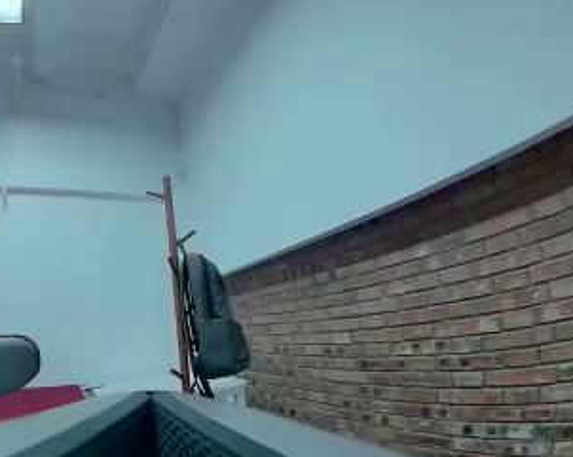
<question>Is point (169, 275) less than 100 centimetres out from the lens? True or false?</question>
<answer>false</answer>
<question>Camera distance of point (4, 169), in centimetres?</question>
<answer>Approximately 139.9 centimetres.</answer>
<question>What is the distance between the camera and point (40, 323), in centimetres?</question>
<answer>Approximately 132.4 centimetres.</answer>
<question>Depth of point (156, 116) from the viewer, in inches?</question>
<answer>Close to 98.6 inches.</answer>
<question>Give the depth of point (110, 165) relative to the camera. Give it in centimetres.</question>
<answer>Approximately 203.1 centimetres.</answer>
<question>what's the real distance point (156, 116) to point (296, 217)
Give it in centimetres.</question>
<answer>About 186.9 centimetres.</answer>
